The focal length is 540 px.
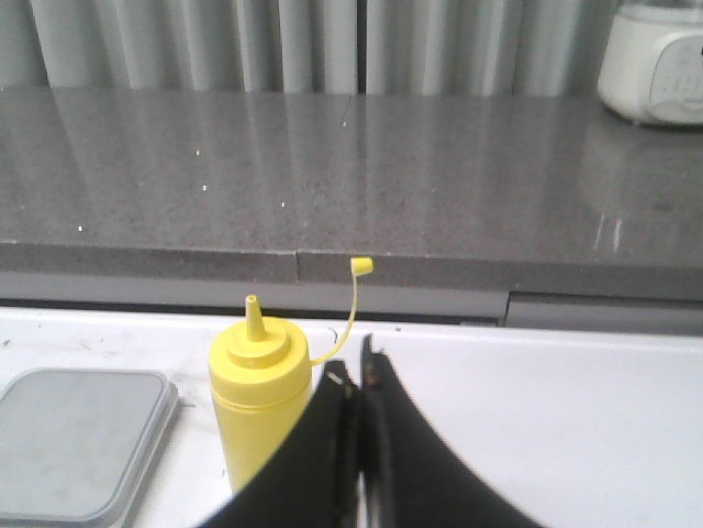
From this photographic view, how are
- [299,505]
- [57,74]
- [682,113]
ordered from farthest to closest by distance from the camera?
[57,74] > [682,113] > [299,505]

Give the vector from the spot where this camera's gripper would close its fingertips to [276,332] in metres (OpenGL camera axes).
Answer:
(-0.046, -0.017, -0.208)

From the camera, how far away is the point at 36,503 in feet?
1.237

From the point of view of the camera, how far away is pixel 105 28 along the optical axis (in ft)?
3.527

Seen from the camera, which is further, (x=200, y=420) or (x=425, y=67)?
(x=425, y=67)

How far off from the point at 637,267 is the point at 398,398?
1.701ft

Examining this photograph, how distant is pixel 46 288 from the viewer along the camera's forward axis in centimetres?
62.1

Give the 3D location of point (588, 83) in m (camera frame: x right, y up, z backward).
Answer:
(0.465, 0.326, -1.057)

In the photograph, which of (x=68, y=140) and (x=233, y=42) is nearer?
(x=68, y=140)

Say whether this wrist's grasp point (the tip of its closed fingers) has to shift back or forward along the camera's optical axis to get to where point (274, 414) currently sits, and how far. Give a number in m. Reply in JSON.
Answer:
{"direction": "forward", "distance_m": 0.199}

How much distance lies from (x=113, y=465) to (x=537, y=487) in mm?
322

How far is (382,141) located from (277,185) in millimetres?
221

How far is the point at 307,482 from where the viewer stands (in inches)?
2.76

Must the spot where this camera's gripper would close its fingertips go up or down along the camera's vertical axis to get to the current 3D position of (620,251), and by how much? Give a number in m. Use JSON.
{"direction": "up", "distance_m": 0.032}

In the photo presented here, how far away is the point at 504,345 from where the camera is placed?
56.9 centimetres

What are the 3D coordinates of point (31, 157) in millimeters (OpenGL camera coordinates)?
(-453, 133, -780)

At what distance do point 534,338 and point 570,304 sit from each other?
0.052 metres

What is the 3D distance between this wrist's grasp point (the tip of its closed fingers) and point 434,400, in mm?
410

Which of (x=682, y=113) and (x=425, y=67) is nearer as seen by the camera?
(x=682, y=113)

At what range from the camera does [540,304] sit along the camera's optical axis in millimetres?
580

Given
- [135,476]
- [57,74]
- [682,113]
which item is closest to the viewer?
[135,476]

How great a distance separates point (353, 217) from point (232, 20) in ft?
2.123

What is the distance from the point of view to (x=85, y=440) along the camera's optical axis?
16.47 inches

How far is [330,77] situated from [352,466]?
42.27 inches

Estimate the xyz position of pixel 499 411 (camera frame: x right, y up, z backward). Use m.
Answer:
(0.137, -0.145, -0.492)

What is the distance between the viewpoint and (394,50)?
1.056 meters

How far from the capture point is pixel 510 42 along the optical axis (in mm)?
1025
